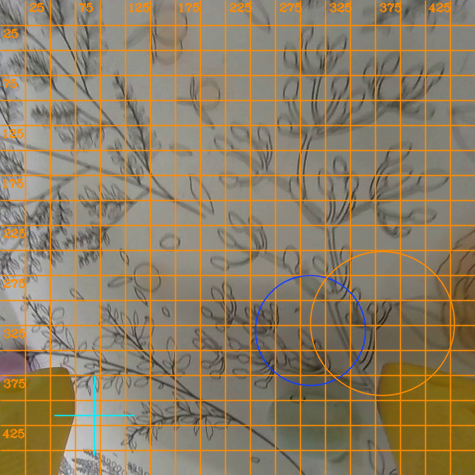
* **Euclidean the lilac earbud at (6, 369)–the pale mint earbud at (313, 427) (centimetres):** 10.1
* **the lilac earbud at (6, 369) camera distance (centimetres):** 12.9
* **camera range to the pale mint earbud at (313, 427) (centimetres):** 10.2
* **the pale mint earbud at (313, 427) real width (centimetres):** 2.3
